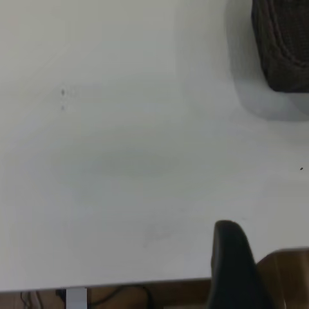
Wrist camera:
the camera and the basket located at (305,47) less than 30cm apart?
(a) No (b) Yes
(a) No
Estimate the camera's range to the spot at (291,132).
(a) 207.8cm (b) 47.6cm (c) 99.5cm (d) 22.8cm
(b) 47.6cm
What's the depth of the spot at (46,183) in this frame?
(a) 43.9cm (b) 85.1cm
(a) 43.9cm
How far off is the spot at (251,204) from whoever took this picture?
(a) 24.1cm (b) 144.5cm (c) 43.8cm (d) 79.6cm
(c) 43.8cm
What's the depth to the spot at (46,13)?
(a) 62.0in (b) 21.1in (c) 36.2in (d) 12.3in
(b) 21.1in
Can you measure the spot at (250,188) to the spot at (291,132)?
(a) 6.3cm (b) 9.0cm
(b) 9.0cm
